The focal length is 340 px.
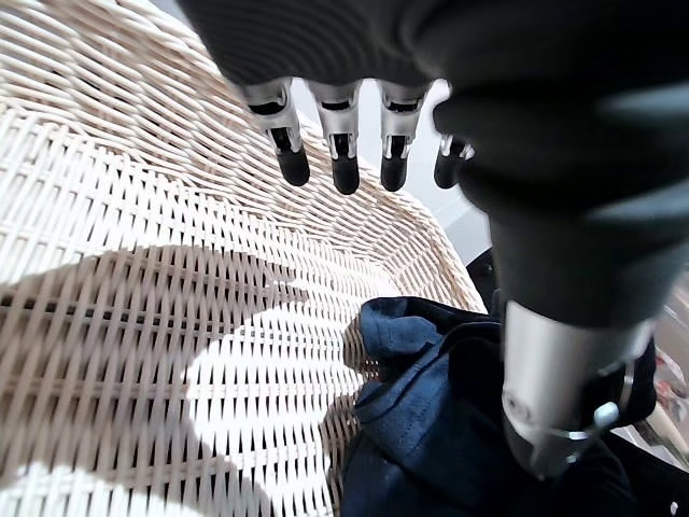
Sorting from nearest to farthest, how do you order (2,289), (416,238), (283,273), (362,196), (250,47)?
(250,47) → (2,289) → (283,273) → (362,196) → (416,238)

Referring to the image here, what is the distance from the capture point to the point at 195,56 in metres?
0.165

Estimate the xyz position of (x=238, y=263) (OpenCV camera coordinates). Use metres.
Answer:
(-0.068, -0.009, 0.201)

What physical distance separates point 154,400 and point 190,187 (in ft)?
0.413

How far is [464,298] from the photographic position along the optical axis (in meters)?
0.294

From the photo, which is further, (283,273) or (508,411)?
(283,273)

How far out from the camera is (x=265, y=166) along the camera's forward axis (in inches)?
8.55

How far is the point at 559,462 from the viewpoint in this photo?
85 millimetres

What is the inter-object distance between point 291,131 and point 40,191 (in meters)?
0.114

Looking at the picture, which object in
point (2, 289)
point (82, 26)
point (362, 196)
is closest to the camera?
point (2, 289)

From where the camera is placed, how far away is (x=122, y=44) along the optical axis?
15.3 centimetres

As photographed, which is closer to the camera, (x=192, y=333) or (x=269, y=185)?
(x=192, y=333)

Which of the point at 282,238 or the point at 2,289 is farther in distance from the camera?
the point at 282,238

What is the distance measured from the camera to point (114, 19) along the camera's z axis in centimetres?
14.6

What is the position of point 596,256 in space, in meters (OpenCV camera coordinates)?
(0.037, -0.003, 0.051)

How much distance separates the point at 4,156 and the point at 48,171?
0.015 m

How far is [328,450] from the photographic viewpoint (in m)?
0.177

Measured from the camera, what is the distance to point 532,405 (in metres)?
0.076

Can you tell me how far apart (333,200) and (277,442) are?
16.8 centimetres

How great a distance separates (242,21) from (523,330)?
8.2cm

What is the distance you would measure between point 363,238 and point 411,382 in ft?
0.506

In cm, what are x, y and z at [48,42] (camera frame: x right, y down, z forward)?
(-13.2, -10.2, 14.4)

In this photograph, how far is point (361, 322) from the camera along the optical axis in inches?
9.00
